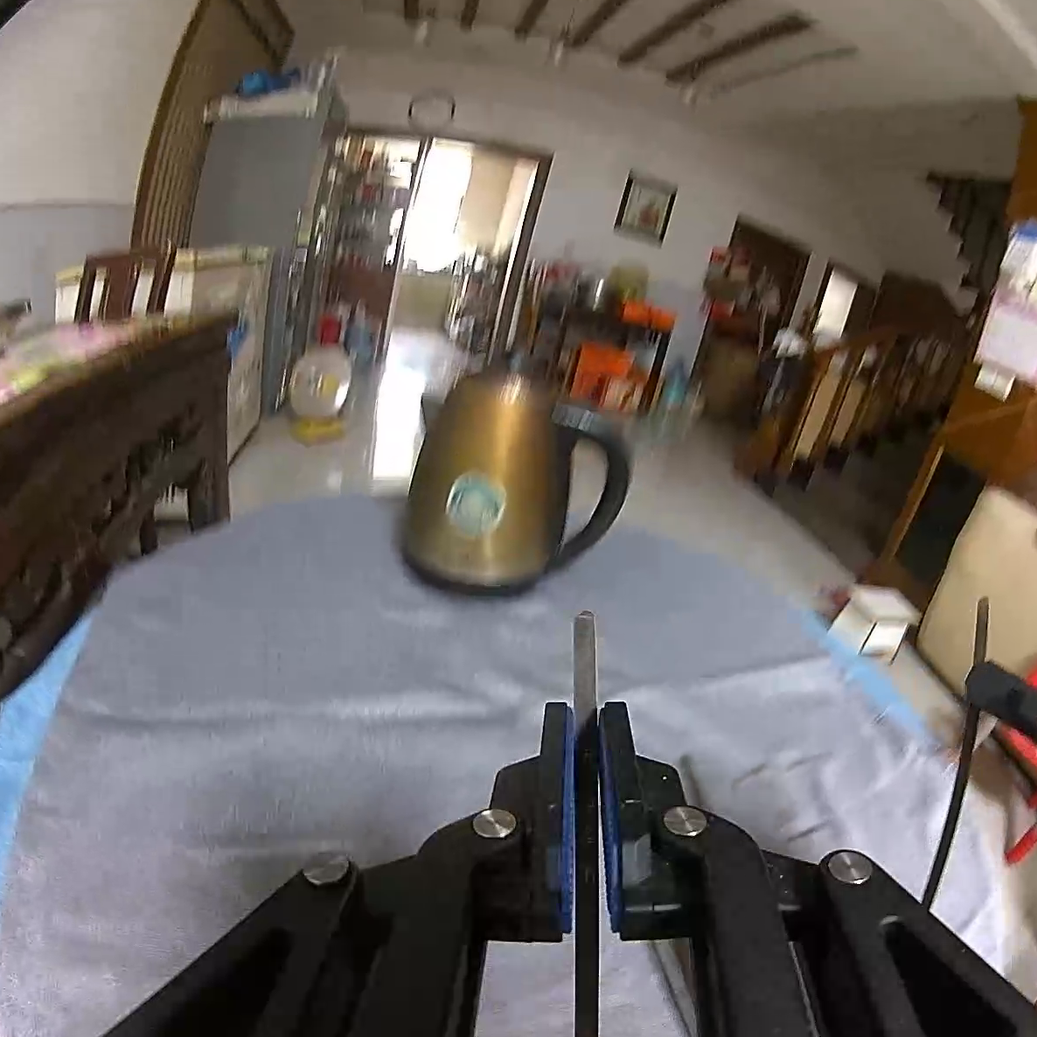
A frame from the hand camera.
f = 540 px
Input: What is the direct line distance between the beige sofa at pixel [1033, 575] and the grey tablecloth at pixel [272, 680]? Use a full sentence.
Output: The Euclidean distance from the beige sofa at pixel [1033, 575] to the grey tablecloth at pixel [272, 680] measures 192.7cm.
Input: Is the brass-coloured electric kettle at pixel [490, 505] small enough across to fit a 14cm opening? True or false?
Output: false
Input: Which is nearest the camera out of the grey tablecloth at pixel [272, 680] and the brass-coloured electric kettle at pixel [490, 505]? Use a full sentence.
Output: Of the grey tablecloth at pixel [272, 680] and the brass-coloured electric kettle at pixel [490, 505], the shallower in depth is the grey tablecloth.
